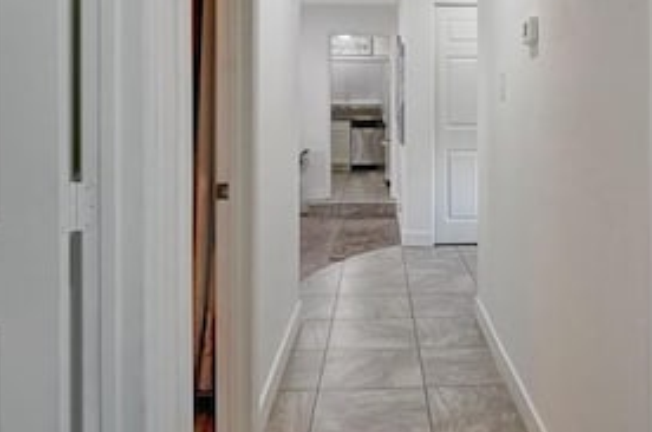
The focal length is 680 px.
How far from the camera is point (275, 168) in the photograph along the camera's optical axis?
9.73 feet

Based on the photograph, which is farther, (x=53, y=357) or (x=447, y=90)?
(x=447, y=90)

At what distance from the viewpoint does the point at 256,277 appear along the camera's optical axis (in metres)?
2.57

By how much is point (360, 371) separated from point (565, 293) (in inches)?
55.1

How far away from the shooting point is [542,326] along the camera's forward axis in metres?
2.42

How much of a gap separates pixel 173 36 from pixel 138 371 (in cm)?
68

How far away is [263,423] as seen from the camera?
2774 mm

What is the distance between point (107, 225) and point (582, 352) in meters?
1.32

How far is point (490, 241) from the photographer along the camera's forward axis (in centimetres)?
351

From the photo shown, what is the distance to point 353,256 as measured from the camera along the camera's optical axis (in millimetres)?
5636

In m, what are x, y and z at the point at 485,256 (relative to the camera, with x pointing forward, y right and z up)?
(3.65, 0.87, -0.21)

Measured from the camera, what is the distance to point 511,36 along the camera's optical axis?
278cm

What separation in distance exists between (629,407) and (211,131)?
5.83ft

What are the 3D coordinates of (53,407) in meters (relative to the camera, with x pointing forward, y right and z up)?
(1.40, -0.48, -0.33)

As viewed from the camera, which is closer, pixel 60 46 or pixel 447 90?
pixel 60 46

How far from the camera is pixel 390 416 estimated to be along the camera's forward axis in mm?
2851

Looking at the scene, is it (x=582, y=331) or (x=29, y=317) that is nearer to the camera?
(x=29, y=317)

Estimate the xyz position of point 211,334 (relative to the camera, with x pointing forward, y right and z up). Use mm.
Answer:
(2959, -440, -453)

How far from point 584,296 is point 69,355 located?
1.30m

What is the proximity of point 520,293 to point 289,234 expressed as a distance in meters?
1.15

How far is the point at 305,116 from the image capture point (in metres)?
8.23

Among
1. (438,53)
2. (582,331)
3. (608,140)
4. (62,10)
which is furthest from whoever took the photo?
(438,53)

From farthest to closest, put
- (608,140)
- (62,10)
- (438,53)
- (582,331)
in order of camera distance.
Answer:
1. (438,53)
2. (582,331)
3. (608,140)
4. (62,10)
